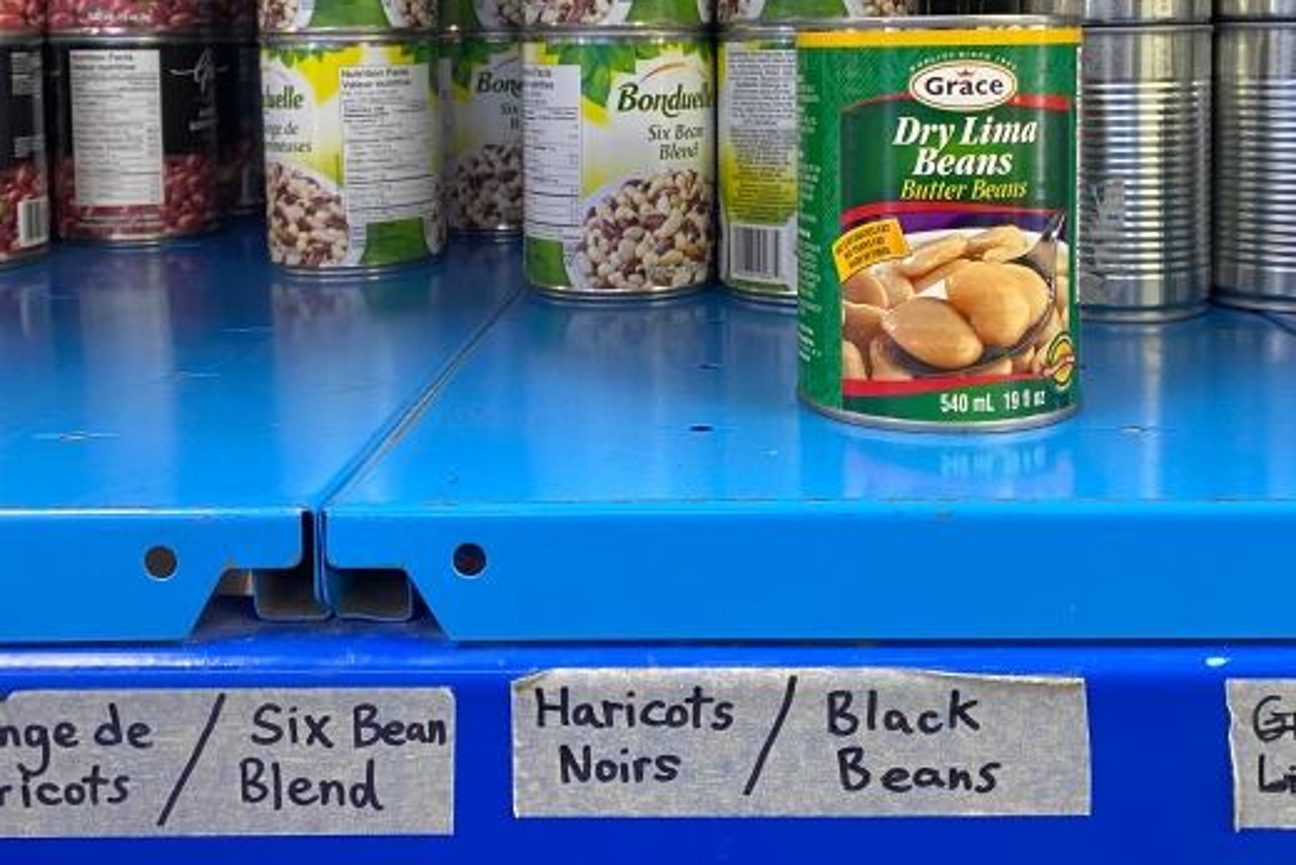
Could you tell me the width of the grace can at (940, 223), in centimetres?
My estimate is 8.6 cm.

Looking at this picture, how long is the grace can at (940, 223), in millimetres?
My estimate is 128 mm.

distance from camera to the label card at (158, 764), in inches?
About 28.5 in from the camera.

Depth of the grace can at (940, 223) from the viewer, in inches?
It's 31.7 in away.

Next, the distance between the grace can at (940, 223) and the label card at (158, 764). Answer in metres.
It's about 0.283 m.

